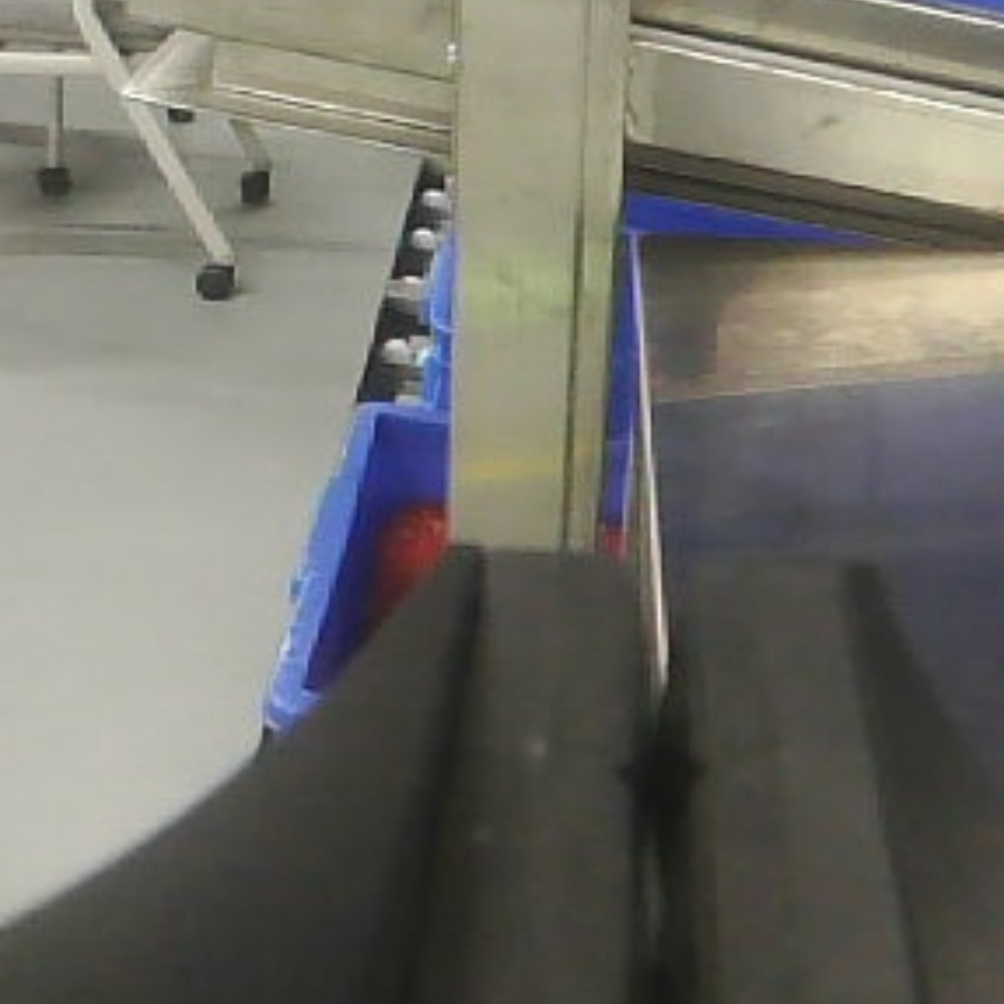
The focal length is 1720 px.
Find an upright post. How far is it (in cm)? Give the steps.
Pixel: (550, 29)
Endpoints: (459, 23), (627, 27)
Size in pixels = sqrt((627 - 459)^2 + (27 - 23)^2) = 168 px
Real size: about 6.1 cm
Distance = focal length * real size / size in pixels = 1720 * 6.1 / 168 = 62.5 cm
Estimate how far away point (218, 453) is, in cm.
194.0
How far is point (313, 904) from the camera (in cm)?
7.4
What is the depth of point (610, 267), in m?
0.656
